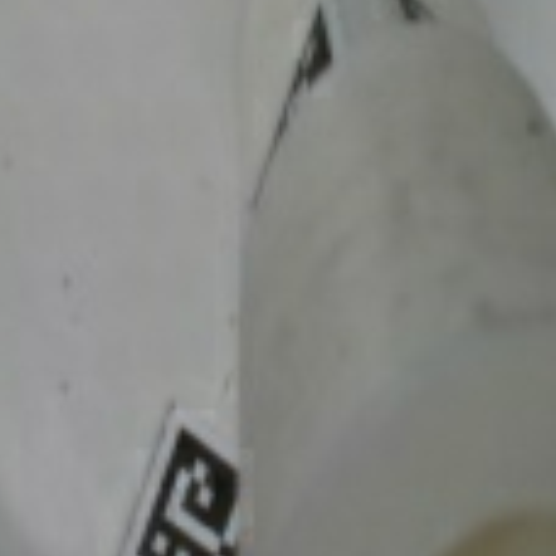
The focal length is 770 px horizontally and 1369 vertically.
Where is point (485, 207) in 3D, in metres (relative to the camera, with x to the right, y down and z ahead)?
(0.017, -0.003, 0.062)

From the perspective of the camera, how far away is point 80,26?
0.457 ft

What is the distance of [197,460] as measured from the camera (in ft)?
0.538

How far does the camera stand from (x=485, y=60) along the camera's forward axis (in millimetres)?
81

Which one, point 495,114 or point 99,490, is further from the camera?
point 99,490

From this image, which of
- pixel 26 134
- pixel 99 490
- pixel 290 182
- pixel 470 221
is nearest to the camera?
pixel 470 221

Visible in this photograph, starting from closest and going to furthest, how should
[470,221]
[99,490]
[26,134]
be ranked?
[470,221] < [26,134] < [99,490]

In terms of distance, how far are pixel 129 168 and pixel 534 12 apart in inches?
3.09

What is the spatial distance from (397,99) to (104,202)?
0.084 m

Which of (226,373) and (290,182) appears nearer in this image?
(290,182)

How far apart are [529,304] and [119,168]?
10.5cm

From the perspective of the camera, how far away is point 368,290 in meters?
0.061

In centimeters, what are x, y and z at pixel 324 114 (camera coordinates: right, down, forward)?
(0.5, -1.0, 8.3)

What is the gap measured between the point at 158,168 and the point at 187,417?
0.103 ft

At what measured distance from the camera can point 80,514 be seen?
0.541 feet

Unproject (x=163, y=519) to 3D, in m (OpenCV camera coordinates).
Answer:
(-0.024, 0.029, 0.167)

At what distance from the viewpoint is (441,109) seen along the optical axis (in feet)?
0.240

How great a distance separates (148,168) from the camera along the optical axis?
14.7 cm

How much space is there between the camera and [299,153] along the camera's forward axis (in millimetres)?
84

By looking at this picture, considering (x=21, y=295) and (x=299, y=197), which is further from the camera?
(x=21, y=295)

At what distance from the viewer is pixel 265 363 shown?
0.072 metres
